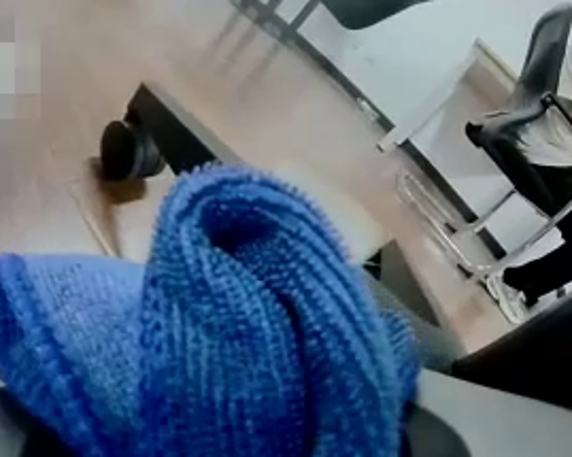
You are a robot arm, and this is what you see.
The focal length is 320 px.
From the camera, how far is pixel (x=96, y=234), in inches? about 9.8 inches
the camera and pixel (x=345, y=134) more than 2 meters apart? nope
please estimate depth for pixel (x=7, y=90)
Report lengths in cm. about 24.9 centimeters
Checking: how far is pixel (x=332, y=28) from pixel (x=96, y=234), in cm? about 255.1 centimeters
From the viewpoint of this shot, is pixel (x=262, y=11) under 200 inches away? yep
